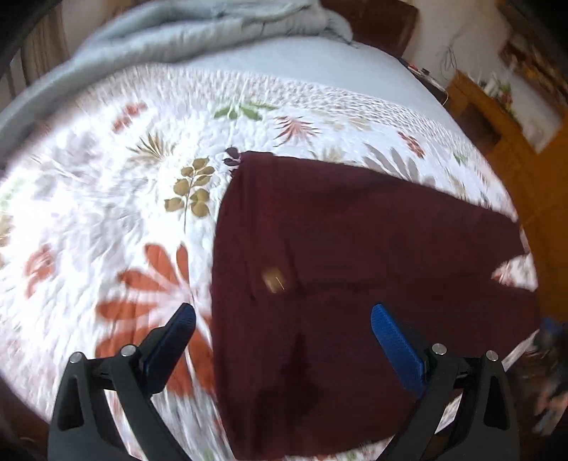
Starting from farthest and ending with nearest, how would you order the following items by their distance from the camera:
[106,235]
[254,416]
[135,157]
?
1. [135,157]
2. [106,235]
3. [254,416]

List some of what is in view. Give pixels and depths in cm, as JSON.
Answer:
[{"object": "pants", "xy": [355, 248], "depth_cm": 21.6}, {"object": "small tan label", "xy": [273, 279], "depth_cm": 18.5}]

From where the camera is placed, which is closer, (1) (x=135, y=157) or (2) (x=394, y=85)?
(1) (x=135, y=157)

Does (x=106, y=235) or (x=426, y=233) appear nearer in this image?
(x=106, y=235)

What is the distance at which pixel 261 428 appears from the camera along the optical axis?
124 millimetres

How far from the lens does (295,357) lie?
0.522ft

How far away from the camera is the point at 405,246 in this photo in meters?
0.229

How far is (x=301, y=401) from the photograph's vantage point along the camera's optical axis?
142 mm

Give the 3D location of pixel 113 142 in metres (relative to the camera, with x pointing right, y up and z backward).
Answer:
(-0.265, 0.154, -0.234)

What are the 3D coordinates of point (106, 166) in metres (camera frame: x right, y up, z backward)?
(-0.245, 0.104, -0.213)

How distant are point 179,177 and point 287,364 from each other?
0.753ft

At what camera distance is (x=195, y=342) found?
154 mm

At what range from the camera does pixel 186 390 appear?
133mm

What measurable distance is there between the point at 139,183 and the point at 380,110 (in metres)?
0.548

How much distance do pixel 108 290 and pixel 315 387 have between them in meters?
0.204

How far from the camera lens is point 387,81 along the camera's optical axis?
602 mm

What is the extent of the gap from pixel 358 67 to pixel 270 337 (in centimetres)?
93.8

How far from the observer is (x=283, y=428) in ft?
0.417
